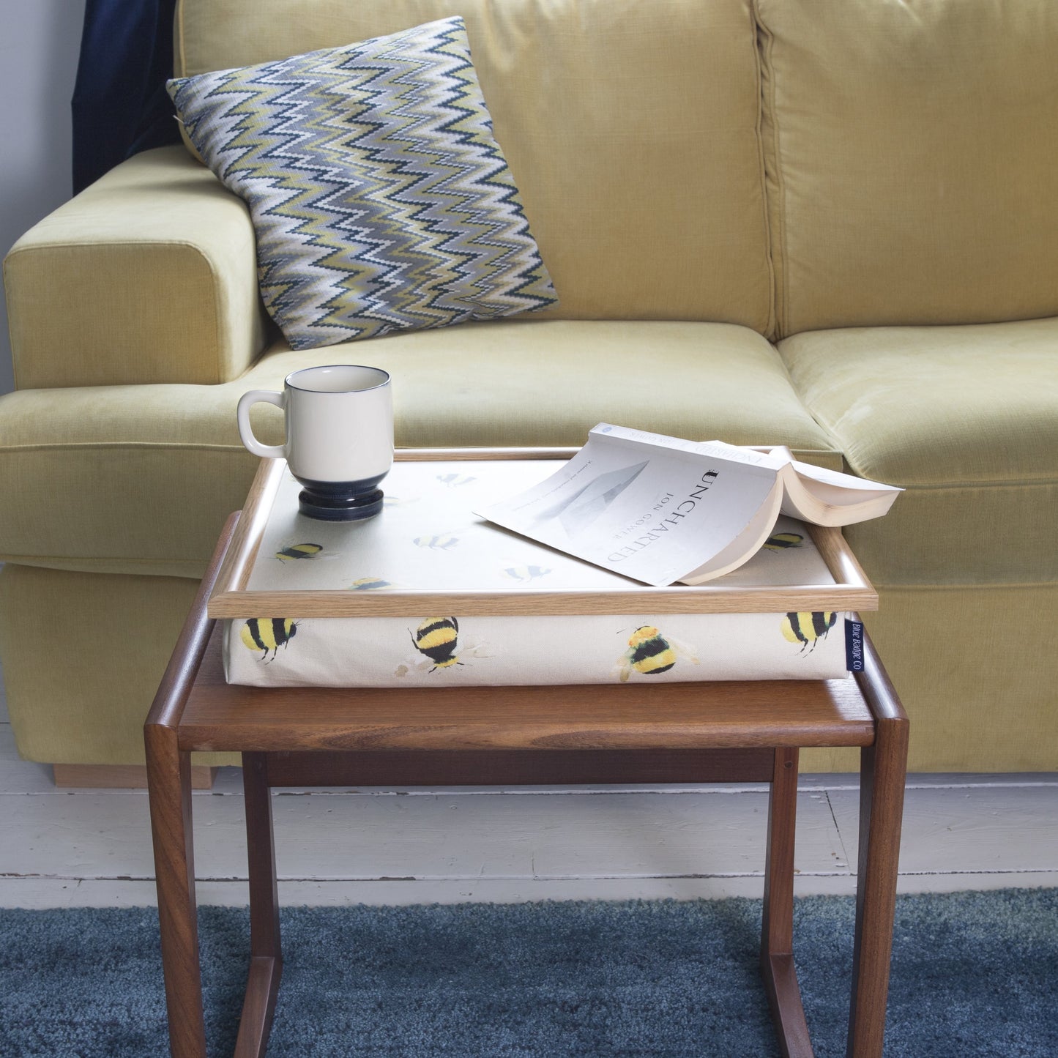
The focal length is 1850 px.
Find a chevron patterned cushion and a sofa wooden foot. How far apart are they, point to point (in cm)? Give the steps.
Chevron patterned cushion: pixel (371, 185), depth ≈ 192.6 cm
Sofa wooden foot: pixel (120, 775), depth ≈ 180.7 cm
Gap across the image ≈ 64.3 cm
Depth gap = 192.6 − 180.7 = 11.9 cm
Total distance = √(gap across the image² + depth gap²) = √(64.3² + 11.9²) = 65.4 cm
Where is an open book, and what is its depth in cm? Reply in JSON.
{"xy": [680, 503], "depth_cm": 127.3}
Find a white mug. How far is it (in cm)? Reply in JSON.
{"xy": [332, 437], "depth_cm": 128.6}
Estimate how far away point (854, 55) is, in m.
2.086
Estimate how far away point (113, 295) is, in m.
1.742
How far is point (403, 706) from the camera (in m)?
1.173
